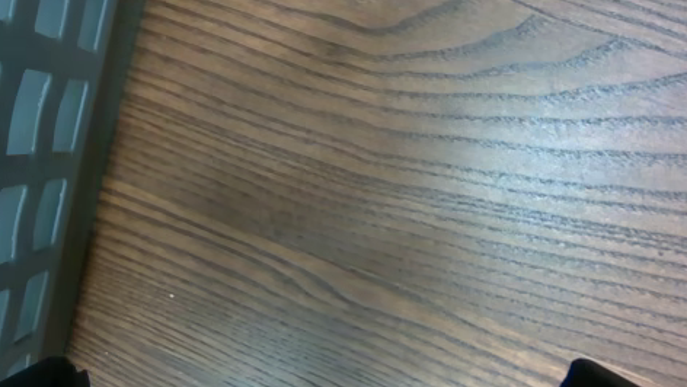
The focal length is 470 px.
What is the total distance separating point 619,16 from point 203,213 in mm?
186

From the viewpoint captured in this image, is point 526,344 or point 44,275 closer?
point 44,275

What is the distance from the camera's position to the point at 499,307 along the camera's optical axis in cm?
20.2

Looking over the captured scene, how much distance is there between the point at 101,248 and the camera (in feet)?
0.71

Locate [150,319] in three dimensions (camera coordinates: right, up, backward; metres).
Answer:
(-0.093, -0.061, -0.218)

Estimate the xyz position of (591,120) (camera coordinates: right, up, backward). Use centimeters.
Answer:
(9.7, 2.8, -19.4)

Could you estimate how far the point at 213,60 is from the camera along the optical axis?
206 millimetres

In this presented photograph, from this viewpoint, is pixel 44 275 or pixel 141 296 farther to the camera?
pixel 141 296

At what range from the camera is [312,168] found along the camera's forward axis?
20.5cm

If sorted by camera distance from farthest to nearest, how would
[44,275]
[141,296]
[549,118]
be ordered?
[141,296] > [549,118] > [44,275]

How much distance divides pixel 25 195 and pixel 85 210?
66 mm

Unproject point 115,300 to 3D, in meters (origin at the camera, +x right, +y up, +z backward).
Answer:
(-0.111, -0.052, -0.219)

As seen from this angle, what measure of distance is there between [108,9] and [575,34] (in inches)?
6.84

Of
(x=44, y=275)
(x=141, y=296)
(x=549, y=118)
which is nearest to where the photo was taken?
(x=44, y=275)

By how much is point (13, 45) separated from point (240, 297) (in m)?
0.13

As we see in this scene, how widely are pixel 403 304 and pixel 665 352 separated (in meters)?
0.11

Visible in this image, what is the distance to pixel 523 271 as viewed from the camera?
0.20 meters

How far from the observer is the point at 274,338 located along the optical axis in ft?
0.70

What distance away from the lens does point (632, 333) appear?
0.20 m

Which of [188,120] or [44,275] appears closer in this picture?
[44,275]

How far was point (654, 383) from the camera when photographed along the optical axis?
19.8cm

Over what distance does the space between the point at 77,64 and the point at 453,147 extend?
0.14 meters

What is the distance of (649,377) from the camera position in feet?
0.65
